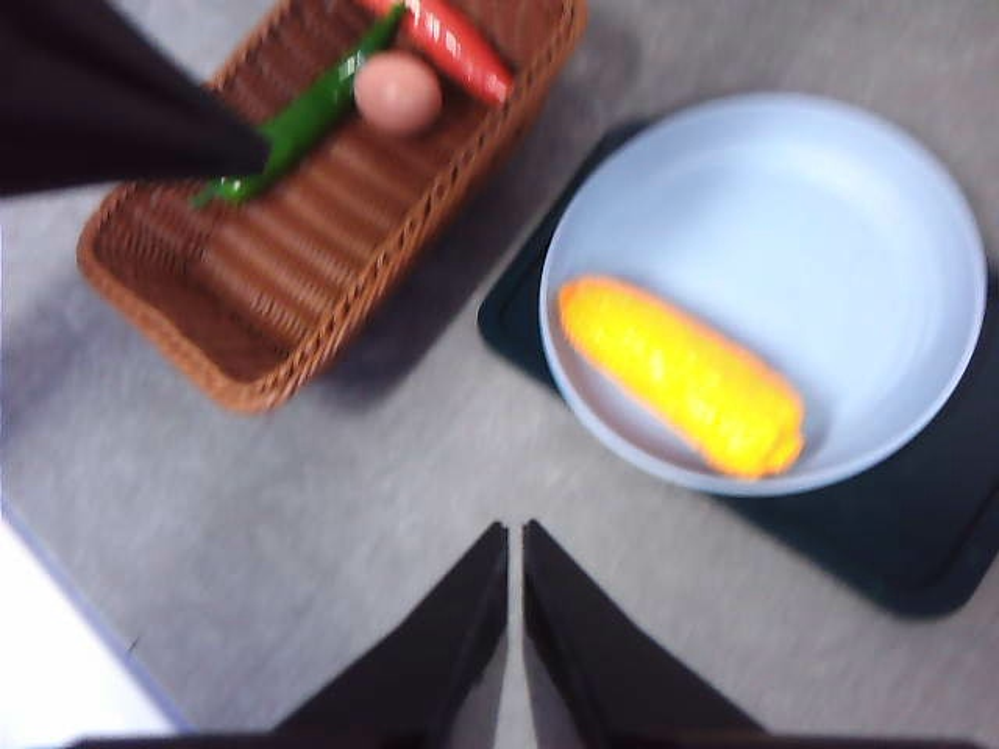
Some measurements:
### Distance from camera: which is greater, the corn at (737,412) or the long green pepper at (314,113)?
long green pepper

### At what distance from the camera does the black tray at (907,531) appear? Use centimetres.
31.1

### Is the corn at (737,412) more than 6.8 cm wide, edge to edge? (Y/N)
N

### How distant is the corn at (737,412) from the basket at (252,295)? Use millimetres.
304

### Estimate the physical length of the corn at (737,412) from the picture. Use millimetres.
133

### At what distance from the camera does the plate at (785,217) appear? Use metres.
0.370

